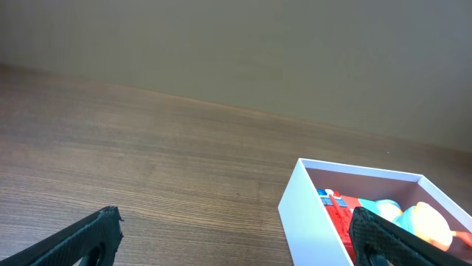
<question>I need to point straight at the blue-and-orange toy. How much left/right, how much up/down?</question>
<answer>Move 214 millimetres right and 137 millimetres down to align with the blue-and-orange toy.</answer>
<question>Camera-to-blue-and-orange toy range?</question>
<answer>It's 272 millimetres away.</answer>
